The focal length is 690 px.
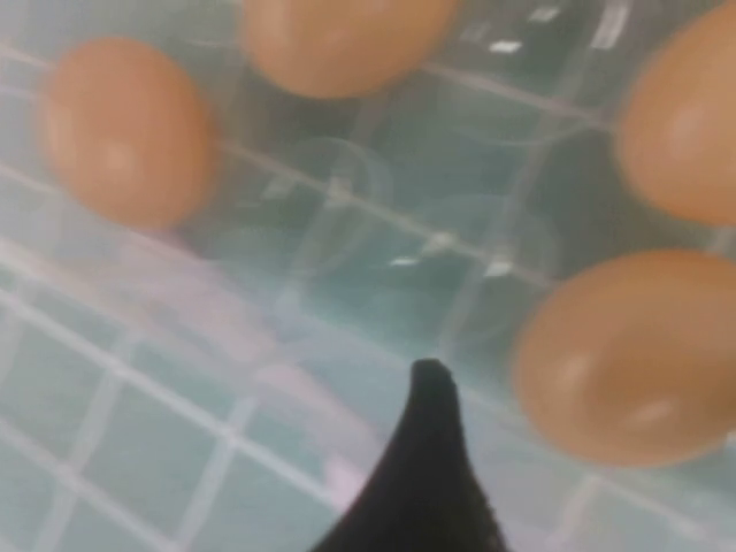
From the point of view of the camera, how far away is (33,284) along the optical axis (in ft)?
0.809

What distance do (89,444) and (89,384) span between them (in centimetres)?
2.0

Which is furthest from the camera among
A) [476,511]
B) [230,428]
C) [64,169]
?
[230,428]

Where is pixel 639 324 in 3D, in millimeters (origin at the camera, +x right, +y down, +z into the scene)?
(52, 8, 131)

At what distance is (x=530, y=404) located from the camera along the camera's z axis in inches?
5.66

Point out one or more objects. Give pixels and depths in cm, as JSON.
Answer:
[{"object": "egg", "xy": [634, 358], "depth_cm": 13.0}]

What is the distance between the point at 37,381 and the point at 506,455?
0.210 m

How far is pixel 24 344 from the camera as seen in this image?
0.249 meters

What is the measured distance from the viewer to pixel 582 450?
138mm

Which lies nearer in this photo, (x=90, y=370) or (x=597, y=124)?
(x=597, y=124)

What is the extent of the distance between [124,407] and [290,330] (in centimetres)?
6.8

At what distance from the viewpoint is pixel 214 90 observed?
0.211 metres

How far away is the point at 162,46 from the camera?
21.8cm

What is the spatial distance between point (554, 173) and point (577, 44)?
0.101 feet

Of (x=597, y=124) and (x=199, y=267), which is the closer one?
(x=597, y=124)

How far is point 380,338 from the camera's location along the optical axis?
193 millimetres

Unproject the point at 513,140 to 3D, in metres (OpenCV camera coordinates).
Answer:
(0.039, -0.036, 0.176)

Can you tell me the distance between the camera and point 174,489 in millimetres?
223
